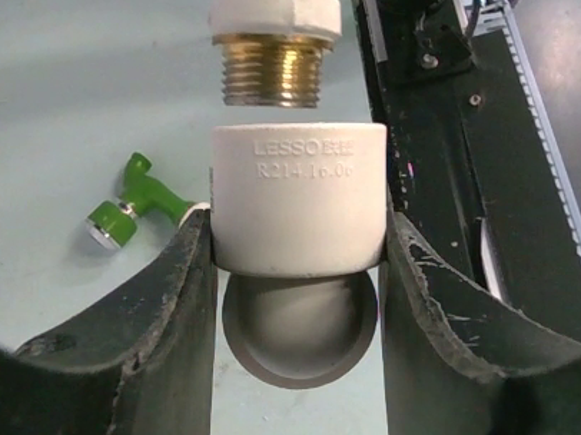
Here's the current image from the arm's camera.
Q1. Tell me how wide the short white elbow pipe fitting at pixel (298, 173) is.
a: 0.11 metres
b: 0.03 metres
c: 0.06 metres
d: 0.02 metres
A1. b

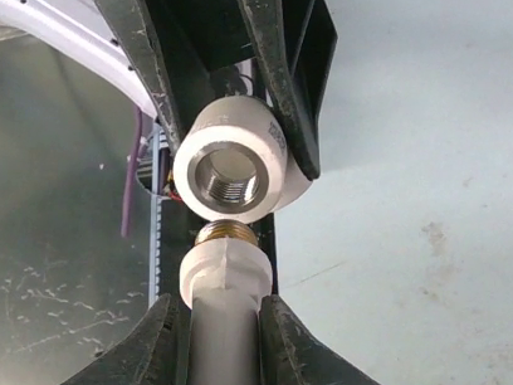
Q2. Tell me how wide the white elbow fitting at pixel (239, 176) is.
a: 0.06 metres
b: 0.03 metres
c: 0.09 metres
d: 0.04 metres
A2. d

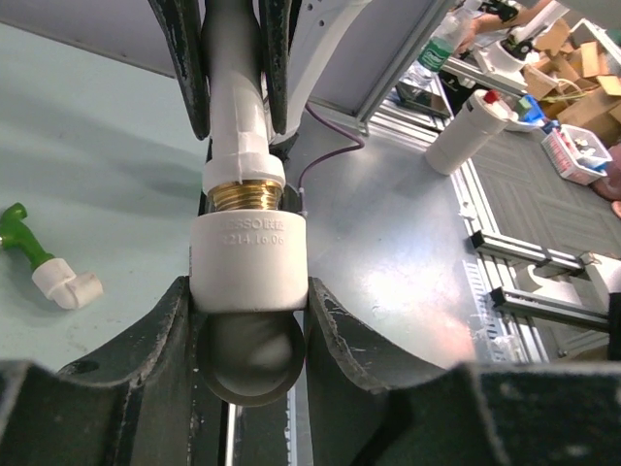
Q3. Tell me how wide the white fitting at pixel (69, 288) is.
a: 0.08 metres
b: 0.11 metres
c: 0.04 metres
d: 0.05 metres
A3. c

